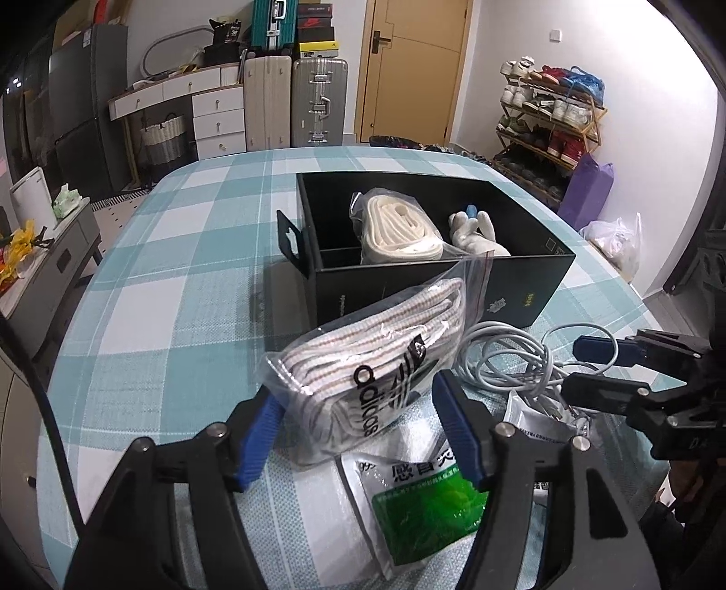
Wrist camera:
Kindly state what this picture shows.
The picture shows grippers working among packaged items, a cable and an open black box on a table in a furnished room.

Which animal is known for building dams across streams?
The beaver is known for building dams across streams.

Give the depth of the table at (x=182, y=272) relative to the camera. Use inches. Answer in a sentence.
Its depth is about 8.1 in.

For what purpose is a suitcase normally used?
A suitcase is normally used to carry clothes and other belongings when travelling.

What depth does the camera see the green medicine sachet at (x=422, y=508) at in inches? Tell me briefly.
Roughly 3.9 in.

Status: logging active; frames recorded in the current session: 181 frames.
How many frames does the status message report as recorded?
181 frames

Kindly provide the distance between the table at (x=182, y=272) and the point at (x=467, y=93). Use inches. Tell me briefly.
roughly 109.0 in

What's the z-distance of the black box at (x=363, y=290) from the camera in inches? Answer in a sentence.
I'd estimate 4.9 in.

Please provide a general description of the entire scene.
A black gripper with blue pads is positioned over a clear plastic bag of cord-like items on a table with a checked cloth. An open black box, a coiled grey cable and a green packet are also on the table, and another gripper is visible at the right. The background shows a room with a wooden door, suitcases and a rack of shoes.

